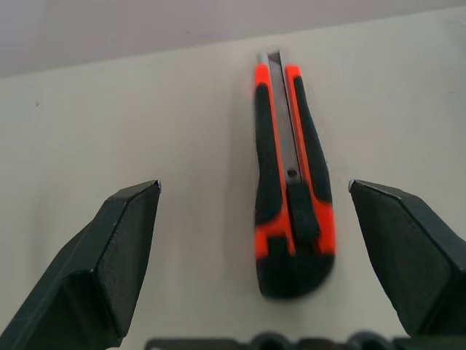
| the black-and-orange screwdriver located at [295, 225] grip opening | 0.034 metres |
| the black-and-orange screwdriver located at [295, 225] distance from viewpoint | 0.131 metres |
